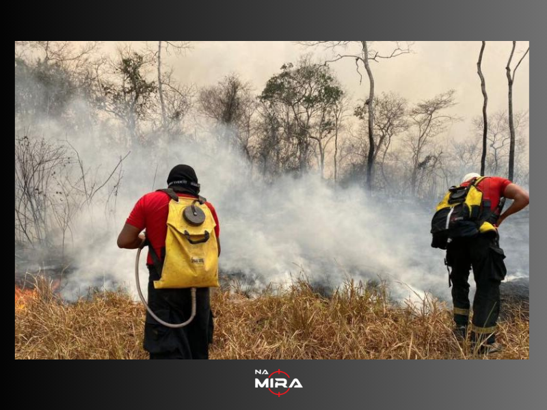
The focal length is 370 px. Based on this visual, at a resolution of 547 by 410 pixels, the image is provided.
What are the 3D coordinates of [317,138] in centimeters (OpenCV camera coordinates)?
(51, -77, 430)

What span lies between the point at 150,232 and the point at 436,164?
2.88 m

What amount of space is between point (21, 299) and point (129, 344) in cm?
123

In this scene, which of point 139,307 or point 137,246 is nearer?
point 137,246

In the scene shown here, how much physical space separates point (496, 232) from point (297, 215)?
2.00 metres

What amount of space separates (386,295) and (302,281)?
0.89 meters

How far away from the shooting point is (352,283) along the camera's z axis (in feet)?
12.4

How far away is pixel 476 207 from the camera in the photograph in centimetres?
311

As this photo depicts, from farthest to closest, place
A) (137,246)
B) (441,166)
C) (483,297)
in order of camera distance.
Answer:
(441,166) > (483,297) > (137,246)

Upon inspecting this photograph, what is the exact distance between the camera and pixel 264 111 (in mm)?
4257

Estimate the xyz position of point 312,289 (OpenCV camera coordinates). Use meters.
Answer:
(0.43, 0.92, 4.02)

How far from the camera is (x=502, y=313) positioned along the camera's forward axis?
357cm

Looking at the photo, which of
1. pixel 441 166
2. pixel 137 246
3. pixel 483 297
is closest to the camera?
pixel 137 246

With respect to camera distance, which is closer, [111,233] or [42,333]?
[42,333]

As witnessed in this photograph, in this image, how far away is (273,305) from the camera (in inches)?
153

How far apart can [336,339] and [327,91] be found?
8.37ft

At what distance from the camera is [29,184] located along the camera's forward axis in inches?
137

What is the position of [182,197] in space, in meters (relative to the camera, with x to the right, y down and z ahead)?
(-0.62, -0.05, 2.52)

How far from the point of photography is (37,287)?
3692 millimetres

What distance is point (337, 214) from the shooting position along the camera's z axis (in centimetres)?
424

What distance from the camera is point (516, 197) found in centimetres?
308

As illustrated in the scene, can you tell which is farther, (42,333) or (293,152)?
(293,152)

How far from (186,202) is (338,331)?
1.74m
